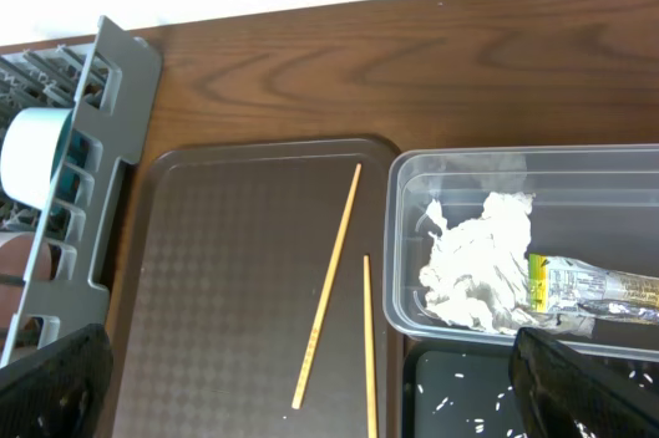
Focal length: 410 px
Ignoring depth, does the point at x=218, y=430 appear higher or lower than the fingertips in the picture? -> In the picture, the point at x=218, y=430 appears lower than the fingertips.
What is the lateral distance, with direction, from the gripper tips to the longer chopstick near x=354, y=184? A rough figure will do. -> 2 inches to the right or so.
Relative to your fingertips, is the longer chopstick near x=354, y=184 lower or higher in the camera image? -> The longer chopstick near x=354, y=184 is higher in the camera image.
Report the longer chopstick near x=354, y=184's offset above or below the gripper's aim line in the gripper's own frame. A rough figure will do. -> Go 3 inches down.
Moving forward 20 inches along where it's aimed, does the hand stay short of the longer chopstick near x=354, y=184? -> no
